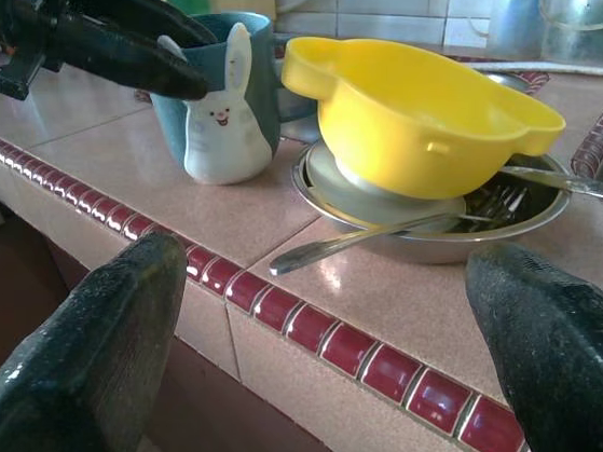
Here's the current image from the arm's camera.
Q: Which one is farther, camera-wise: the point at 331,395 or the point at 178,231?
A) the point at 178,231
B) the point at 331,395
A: A) the point at 178,231
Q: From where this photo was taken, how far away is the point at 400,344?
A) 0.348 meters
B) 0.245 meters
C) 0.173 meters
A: C) 0.173 meters
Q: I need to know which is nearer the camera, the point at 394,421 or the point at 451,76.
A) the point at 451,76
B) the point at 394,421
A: B) the point at 394,421
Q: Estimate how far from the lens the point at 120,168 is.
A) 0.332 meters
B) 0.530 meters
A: A) 0.332 meters
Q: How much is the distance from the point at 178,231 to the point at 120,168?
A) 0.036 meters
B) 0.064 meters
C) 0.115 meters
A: C) 0.115 meters
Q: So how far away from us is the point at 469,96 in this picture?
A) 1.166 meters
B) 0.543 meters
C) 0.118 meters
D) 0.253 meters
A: D) 0.253 meters
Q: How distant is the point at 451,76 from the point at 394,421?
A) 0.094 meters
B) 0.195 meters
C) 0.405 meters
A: B) 0.195 meters
